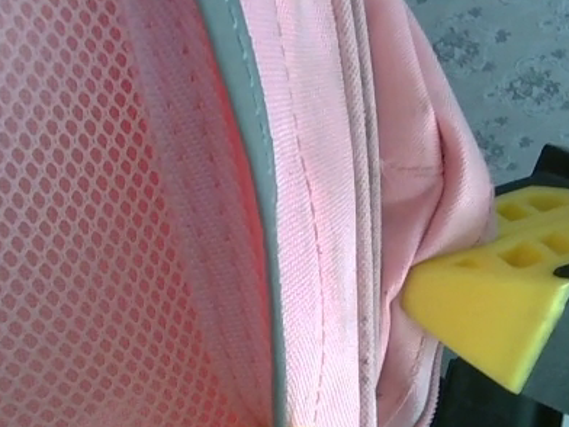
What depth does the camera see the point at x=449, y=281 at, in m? ~0.148 m.
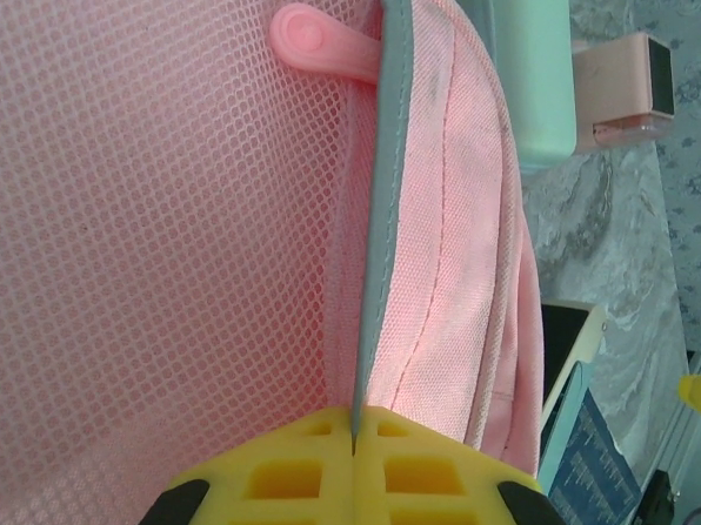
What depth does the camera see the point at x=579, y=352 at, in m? ~0.310 m.
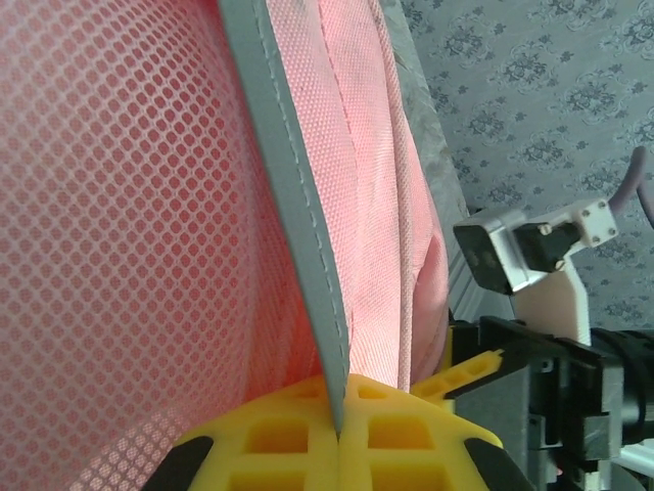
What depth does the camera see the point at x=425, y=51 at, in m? ~0.558 m.
